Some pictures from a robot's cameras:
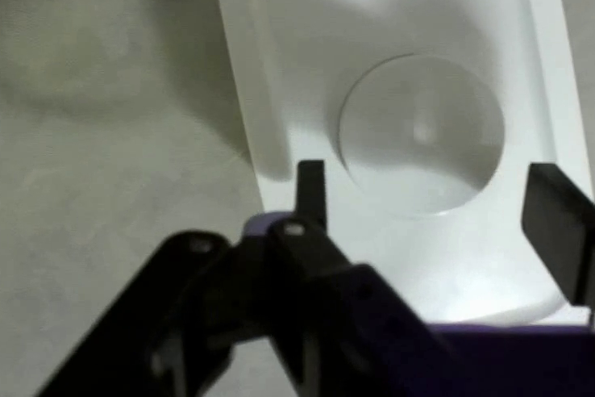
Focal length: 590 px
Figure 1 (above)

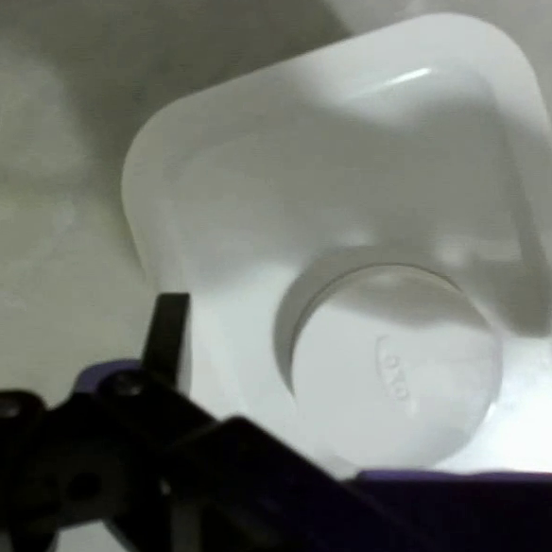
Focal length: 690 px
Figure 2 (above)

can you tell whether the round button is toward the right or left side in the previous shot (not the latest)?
Right
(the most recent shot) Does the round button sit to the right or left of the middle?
Right
